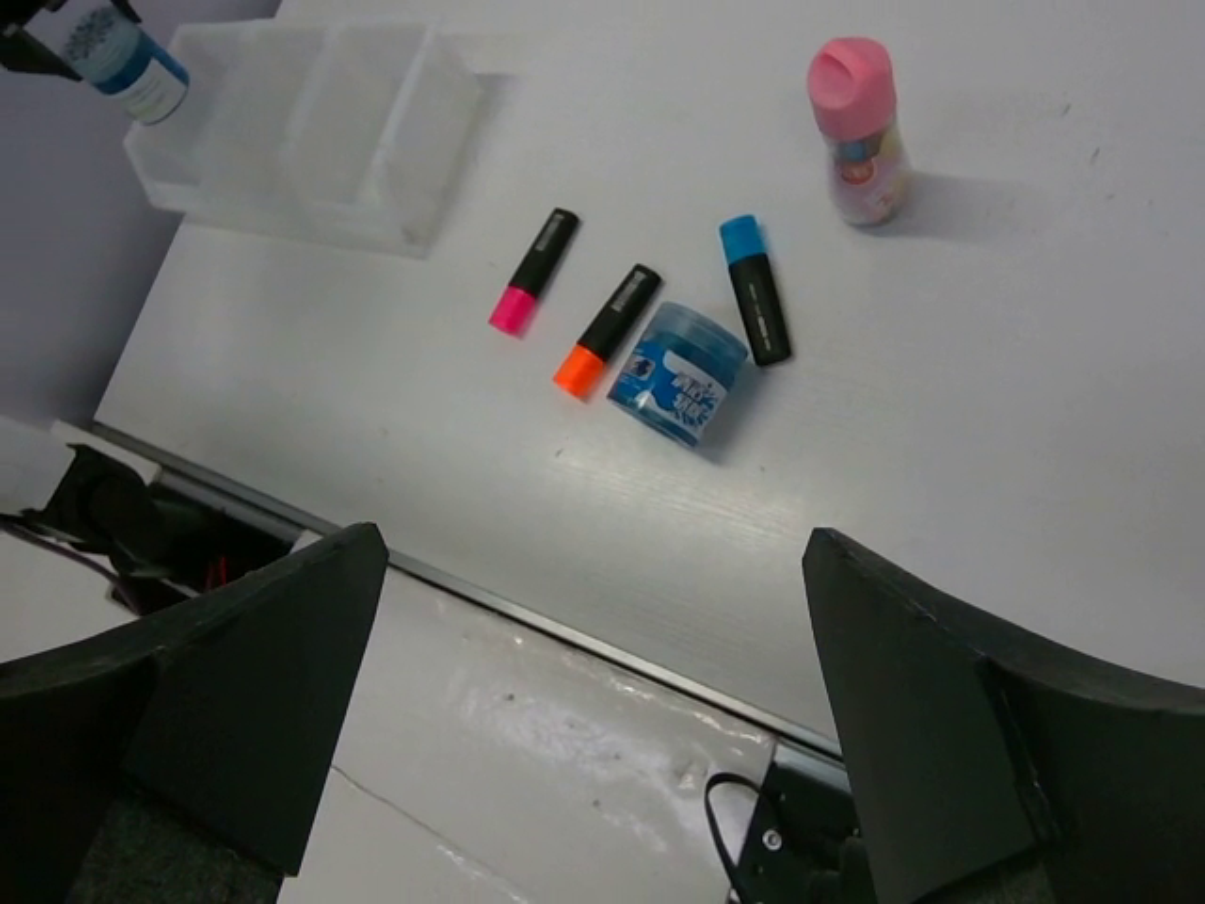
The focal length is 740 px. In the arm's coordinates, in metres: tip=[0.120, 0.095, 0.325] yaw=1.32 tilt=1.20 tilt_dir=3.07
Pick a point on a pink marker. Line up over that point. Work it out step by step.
Pink marker: at (516, 306)
Where the gripper would land: (838, 624)
Error right in the image ≈ -0.213 m
Error up in the image ≈ 0.236 m
Image right, in the arm's axes = (cos(yaw), sin(yaw)) = (cos(1.32), sin(1.32)) = (0.248, 0.969)
Image up, in the arm's axes = (-sin(yaw), cos(yaw)) = (-0.969, 0.248)
Move = error right · image right + error up · image up = -0.213 · (0.248, 0.969) + 0.236 · (-0.969, 0.248) = (-0.282, -0.148) m
New position = tip + move = (0.120, 0.095) + (-0.282, -0.148) = (-0.162, -0.053) m
Length of the move = √((-0.282)² + (-0.148)²) = 0.318 m
Already lined up (within 0.02 m)? 0.318 ≥ 0.02, so no
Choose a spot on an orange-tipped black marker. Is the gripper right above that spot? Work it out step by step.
Orange-tipped black marker: at (578, 375)
Where the gripper would land: (838, 624)
Error right in the image ≈ -0.160 m
Error up in the image ≈ 0.172 m
Image right, in the arm's axes = (cos(yaw), sin(yaw)) = (cos(1.32), sin(1.32)) = (0.248, 0.969)
Image up, in the arm's axes = (-sin(yaw), cos(yaw)) = (-0.969, 0.248)
Move = error right · image right + error up · image up = -0.160 · (0.248, 0.969) + 0.172 · (-0.969, 0.248) = (-0.206, -0.112) m
New position = tip + move = (0.120, 0.095) + (-0.206, -0.112) = (-0.086, -0.017) m
Length of the move = √((-0.206)² + (-0.112)²) = 0.234 m
Lined up (within 0.02 m)? 0.234 ≥ 0.02, so no
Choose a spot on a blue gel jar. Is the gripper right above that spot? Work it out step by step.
Blue gel jar: at (674, 381)
Where the gripper would land: (838, 624)
Error right in the image ≈ -0.072 m
Error up in the image ≈ 0.137 m
Image right, in the arm's axes = (cos(yaw), sin(yaw)) = (cos(1.32), sin(1.32)) = (0.248, 0.969)
Image up, in the arm's axes = (-sin(yaw), cos(yaw)) = (-0.969, 0.248)
Move = error right · image right + error up · image up = -0.072 · (0.248, 0.969) + 0.137 · (-0.969, 0.248) = (-0.151, -0.036) m
New position = tip + move = (0.120, 0.095) + (-0.151, -0.036) = (-0.031, 0.059) m
Length of the move = √((-0.151)² + (-0.036)²) = 0.155 m
Lined up (within 0.02 m)? 0.155 ≥ 0.02, so no
